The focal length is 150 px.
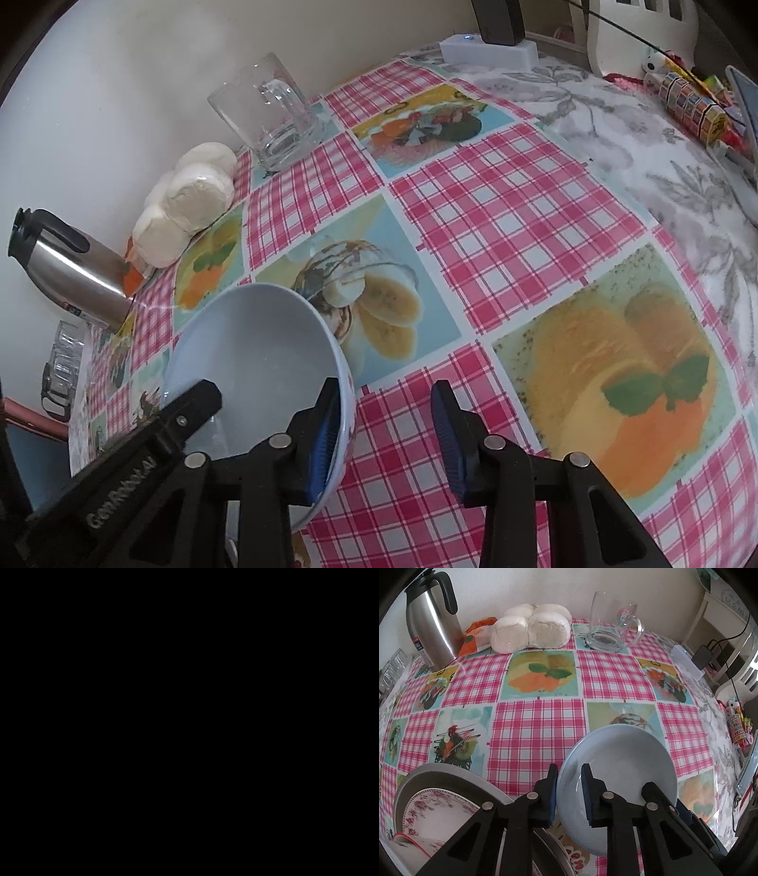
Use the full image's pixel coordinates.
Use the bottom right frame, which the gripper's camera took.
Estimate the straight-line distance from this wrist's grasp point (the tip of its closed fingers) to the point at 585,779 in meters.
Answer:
0.034

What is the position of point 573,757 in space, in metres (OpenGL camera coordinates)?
(0.005, -0.023, -0.121)

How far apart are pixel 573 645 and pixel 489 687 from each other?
177mm

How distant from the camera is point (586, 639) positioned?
25.4 cm

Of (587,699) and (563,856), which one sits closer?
(563,856)

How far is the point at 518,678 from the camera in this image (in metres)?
0.206

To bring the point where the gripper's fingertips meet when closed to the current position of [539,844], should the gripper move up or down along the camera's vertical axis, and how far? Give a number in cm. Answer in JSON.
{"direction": "down", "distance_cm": 4.8}

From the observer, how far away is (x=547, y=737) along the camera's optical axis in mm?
171

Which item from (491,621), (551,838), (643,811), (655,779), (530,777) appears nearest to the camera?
(643,811)

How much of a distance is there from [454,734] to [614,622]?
1.036 ft

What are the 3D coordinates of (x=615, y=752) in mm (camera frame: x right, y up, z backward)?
(48, -22, -141)

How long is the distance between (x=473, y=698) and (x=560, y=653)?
17.0 cm

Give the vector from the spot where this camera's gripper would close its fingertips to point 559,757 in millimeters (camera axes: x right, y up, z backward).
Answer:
(-10, 4, -32)

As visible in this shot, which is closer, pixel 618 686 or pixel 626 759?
pixel 626 759

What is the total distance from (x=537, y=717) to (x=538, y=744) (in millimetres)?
36

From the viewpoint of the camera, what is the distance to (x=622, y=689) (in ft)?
0.674

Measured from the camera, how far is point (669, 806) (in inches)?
3.49

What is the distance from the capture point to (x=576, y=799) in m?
0.122

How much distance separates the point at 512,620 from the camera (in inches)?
6.95

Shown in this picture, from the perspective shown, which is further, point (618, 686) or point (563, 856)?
point (618, 686)

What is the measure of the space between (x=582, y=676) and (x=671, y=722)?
0.160 metres

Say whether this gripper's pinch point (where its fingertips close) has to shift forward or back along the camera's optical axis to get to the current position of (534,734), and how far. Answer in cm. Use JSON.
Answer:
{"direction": "forward", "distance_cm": 4.2}

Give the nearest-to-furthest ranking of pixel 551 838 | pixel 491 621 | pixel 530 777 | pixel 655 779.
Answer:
pixel 551 838, pixel 655 779, pixel 530 777, pixel 491 621

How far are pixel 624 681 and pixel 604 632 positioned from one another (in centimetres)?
10.8

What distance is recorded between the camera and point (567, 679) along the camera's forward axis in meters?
0.206

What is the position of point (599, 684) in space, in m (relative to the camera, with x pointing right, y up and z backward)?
(0.049, 0.070, -0.206)

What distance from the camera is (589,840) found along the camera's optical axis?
89 millimetres
